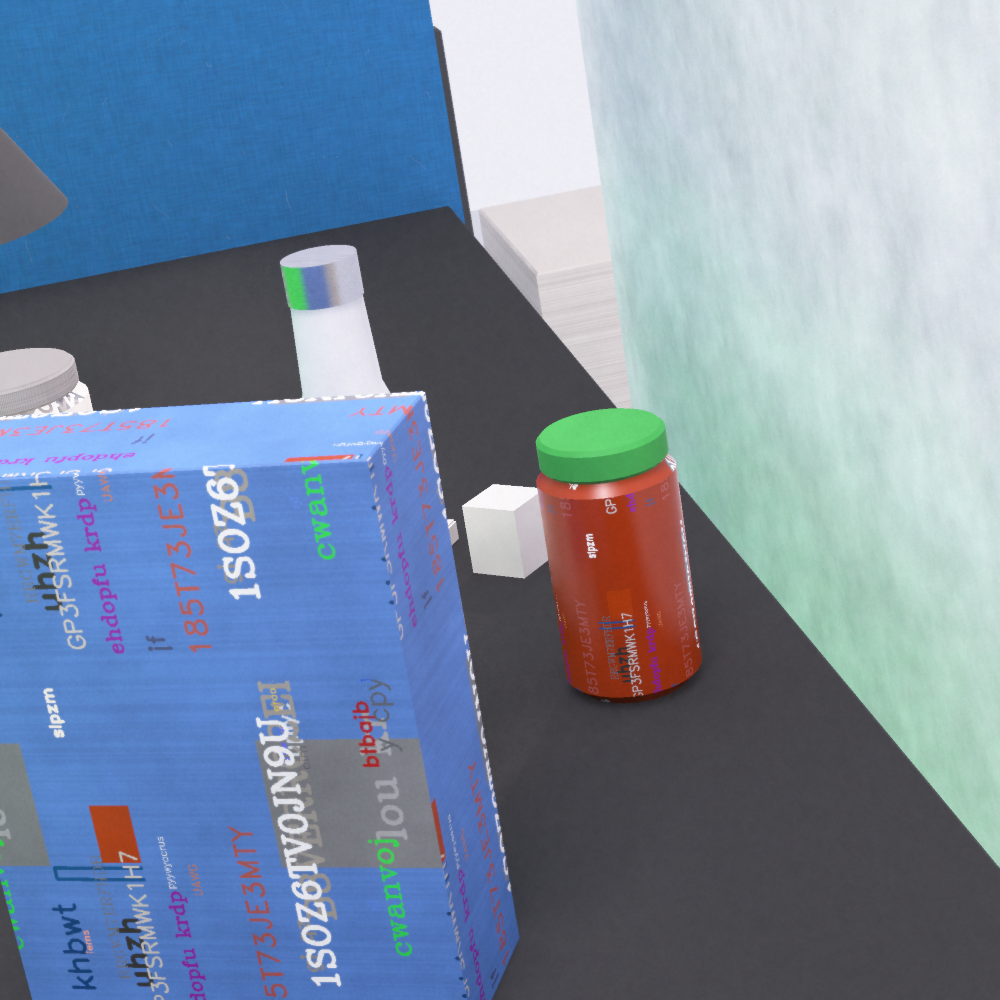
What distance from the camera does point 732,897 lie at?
83.5 centimetres

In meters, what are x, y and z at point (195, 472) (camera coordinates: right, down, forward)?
(-0.096, -0.009, 0.717)

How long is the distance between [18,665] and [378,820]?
133mm

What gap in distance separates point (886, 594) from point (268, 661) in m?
0.711

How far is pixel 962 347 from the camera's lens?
45.39 inches

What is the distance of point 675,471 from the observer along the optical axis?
0.975 metres

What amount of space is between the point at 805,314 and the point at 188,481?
2.525 ft

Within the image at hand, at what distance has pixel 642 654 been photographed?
0.981m

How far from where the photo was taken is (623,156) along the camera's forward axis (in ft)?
6.070

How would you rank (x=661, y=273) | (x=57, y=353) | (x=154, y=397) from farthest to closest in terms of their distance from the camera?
(x=661, y=273) → (x=154, y=397) → (x=57, y=353)

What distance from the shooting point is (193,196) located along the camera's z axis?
6.167 ft

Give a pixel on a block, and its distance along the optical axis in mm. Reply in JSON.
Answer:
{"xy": [505, 531], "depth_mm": 1140}

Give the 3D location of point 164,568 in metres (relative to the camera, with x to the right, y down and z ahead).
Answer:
(-0.109, 0.022, 0.734)

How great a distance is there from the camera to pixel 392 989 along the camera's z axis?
0.775 m

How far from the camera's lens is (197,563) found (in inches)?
28.72

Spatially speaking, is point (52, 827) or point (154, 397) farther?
point (154, 397)

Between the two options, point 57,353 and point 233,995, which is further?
point 57,353

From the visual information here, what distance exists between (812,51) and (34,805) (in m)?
0.712
